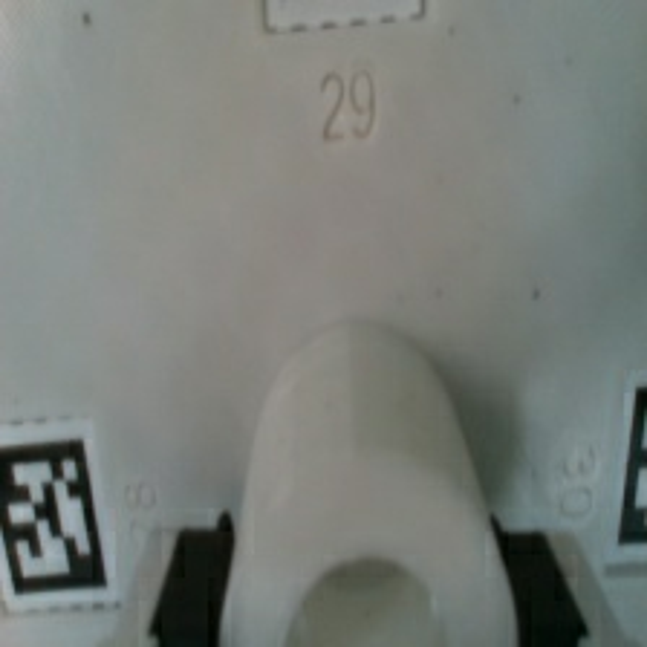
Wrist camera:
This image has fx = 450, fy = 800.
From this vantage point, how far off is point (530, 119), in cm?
7.8 cm
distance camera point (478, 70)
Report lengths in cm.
7.7 cm
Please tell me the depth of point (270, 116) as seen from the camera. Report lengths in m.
0.078 m
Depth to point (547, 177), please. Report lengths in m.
0.080 m
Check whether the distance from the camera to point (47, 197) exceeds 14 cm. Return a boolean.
False
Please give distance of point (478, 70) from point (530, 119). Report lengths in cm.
1.0 cm
